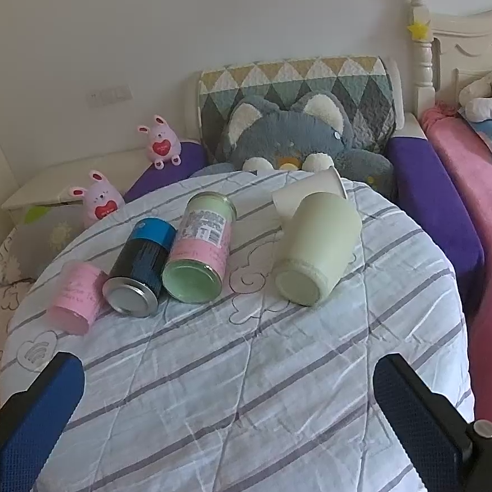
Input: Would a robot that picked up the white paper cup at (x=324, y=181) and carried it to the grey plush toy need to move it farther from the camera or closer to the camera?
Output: farther
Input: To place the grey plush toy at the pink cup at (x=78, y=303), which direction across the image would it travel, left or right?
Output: left
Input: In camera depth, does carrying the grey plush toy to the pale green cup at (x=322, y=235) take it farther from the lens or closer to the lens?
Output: closer
